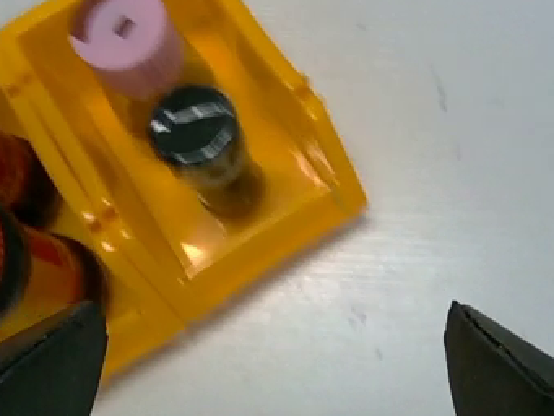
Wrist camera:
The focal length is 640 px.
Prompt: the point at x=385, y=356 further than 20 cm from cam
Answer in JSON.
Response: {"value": true}

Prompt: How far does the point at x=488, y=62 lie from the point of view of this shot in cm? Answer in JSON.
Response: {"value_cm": 39.1}

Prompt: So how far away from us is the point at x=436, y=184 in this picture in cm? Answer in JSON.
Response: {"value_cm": 37.7}

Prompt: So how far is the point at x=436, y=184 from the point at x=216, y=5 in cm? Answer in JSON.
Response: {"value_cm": 16.0}

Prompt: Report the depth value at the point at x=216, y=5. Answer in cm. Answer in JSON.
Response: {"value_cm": 34.9}

